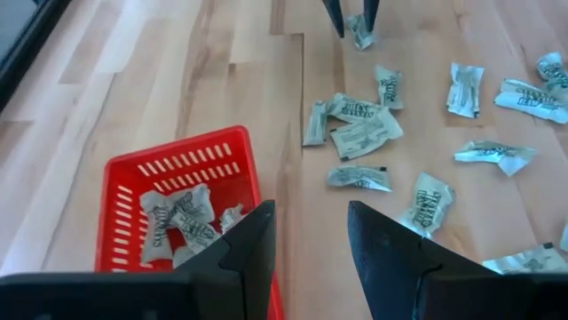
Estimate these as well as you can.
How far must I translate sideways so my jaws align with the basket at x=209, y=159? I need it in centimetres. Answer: Left: 7.3 cm
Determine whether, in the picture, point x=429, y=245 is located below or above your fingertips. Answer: Below
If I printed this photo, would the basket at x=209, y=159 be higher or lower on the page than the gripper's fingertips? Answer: Higher
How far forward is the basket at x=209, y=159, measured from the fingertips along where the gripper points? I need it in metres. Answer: 0.126 m
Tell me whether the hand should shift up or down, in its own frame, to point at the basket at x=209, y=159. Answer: Down
